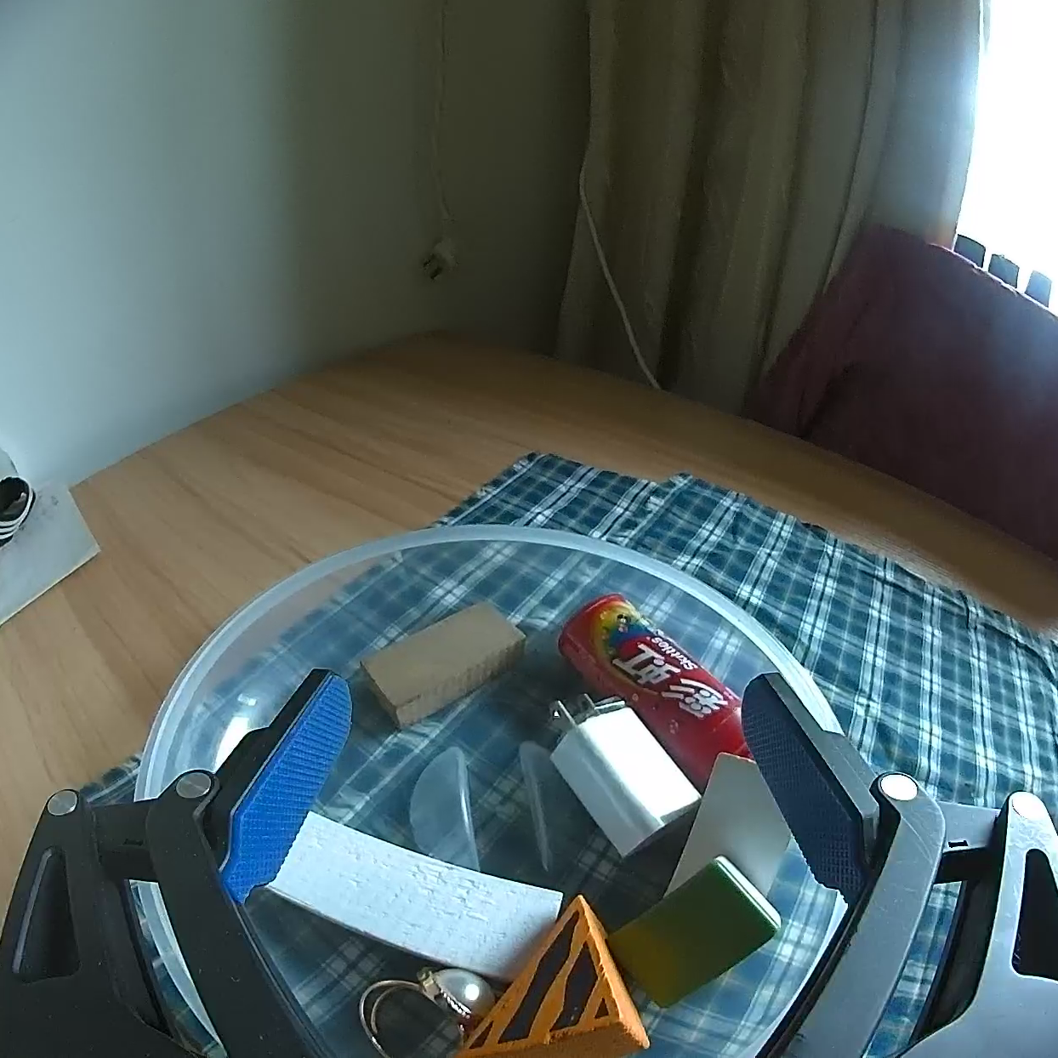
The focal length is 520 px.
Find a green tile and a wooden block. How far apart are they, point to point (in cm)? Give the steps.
Green tile: pixel (696, 930), depth ≈ 9.6 cm
Wooden block: pixel (440, 649), depth ≈ 18.8 cm
Difference in the image plane ≈ 9.2 cm
Depth difference = 18.8 - 9.6 = 9.2 cm
Total distance = sqrt(difference in the image plane^2 + depth difference^2) = sqrt(9.2^2 + 9.2^2) = 13.0 cm
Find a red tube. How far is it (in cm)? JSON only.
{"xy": [652, 676], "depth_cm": 17.0}
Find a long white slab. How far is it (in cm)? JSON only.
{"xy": [416, 897], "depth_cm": 11.1}
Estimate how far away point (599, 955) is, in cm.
9.4
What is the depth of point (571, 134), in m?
0.56
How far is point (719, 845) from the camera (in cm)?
11.7
